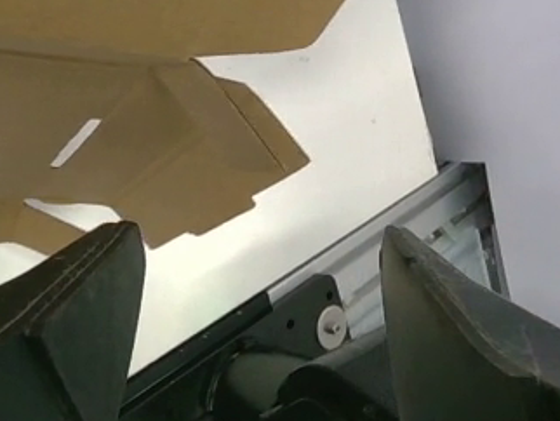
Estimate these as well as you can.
The distance of the surface at (28, 331) from the surface at (244, 354) is about 33.1 centimetres.
In camera coordinates, the surface at (280, 263) has a depth of 45.3 centimetres.
Looking through the camera, the surface at (84, 110) is about 21.5 centimetres away.
The estimated distance from the surface at (84, 110) to the surface at (286, 279) is 26.3 centimetres.
From the camera's viewpoint, the farther of the surface at (28, 331) and the surface at (286, 279) is the surface at (286, 279).
Measured point to point, the surface at (280, 263) and the surface at (258, 239) are 2.6 centimetres apart.
